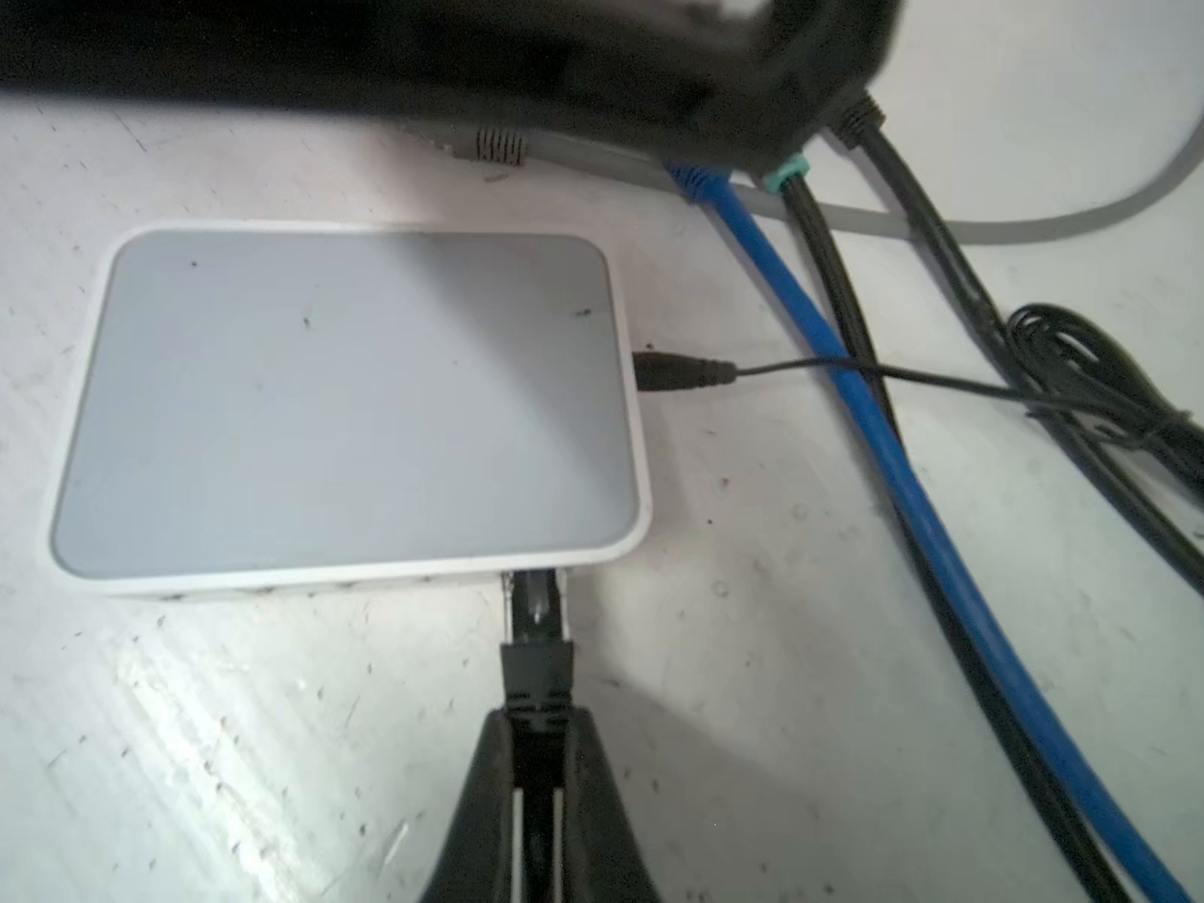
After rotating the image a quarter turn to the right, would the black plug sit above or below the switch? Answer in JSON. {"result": "below"}
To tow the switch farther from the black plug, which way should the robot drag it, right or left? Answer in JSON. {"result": "left"}
